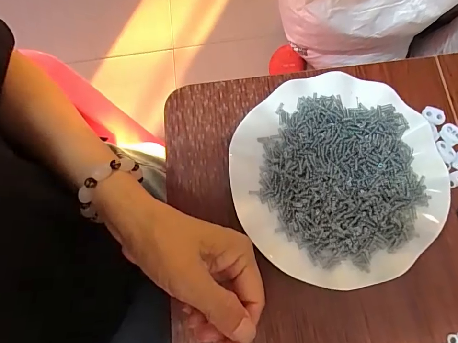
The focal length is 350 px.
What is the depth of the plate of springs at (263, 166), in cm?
31.4
